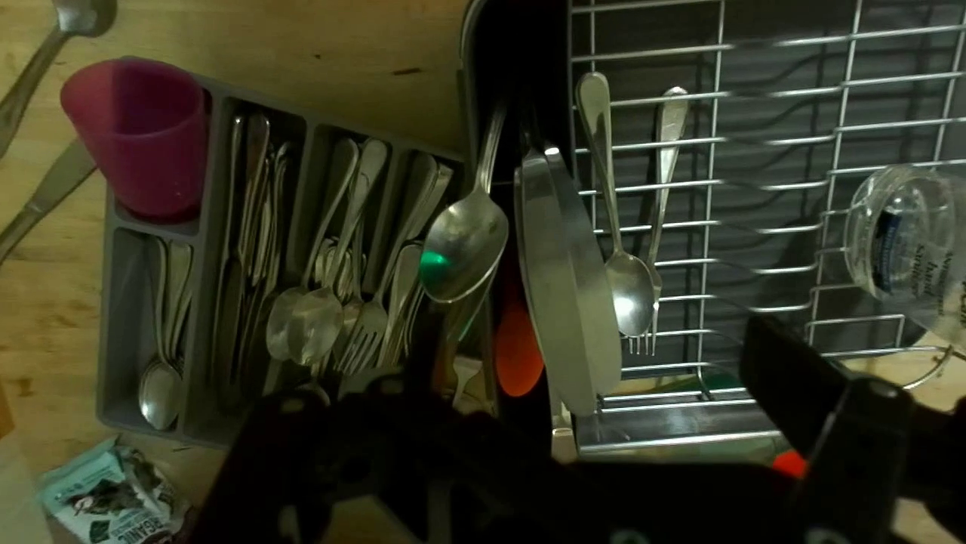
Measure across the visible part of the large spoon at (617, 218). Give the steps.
Physical size ≈ 19.3 cm
Edge pixels: (585, 74), (643, 334)
Size in the image = √((643 − 585)² + (334 − 74)²) = 266 px
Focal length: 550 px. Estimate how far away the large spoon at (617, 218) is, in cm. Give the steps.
Distance = focal length × physical size ÷ size in the image = 550 × 19.3 ÷ 266 = 39.9 cm
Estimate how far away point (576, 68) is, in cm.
37.3
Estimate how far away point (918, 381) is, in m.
0.48
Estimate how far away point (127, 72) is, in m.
0.36
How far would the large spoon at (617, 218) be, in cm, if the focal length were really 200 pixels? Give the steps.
Distance = focal length × physical size ÷ size in the image = 200 × 19.3 ÷ 266 = 14.5 cm
